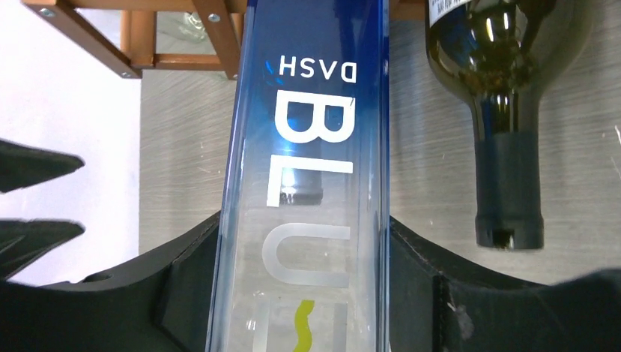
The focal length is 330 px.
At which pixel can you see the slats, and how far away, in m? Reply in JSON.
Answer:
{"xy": [219, 26], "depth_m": 0.232}

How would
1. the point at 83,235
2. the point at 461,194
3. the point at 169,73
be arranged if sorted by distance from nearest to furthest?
the point at 461,194 < the point at 169,73 < the point at 83,235

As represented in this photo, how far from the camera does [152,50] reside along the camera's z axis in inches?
11.63

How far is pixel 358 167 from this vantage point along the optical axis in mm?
116

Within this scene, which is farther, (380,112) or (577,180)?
(577,180)

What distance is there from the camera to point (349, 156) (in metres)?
0.116

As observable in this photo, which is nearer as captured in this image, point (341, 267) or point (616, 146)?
point (341, 267)

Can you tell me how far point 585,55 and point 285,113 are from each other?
21.8 centimetres

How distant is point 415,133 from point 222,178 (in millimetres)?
292

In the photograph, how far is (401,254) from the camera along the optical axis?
0.103m

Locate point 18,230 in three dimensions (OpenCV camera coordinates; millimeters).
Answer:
(-214, 39, 232)

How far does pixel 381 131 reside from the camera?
0.117 meters

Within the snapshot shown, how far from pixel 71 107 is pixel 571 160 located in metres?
0.800

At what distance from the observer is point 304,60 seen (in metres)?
0.118

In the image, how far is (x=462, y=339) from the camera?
0.062m

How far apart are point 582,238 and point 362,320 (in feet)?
0.629

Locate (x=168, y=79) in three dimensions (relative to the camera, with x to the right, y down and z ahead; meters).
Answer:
(-0.265, -0.180, 0.603)

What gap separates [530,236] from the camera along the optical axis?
15.1 cm
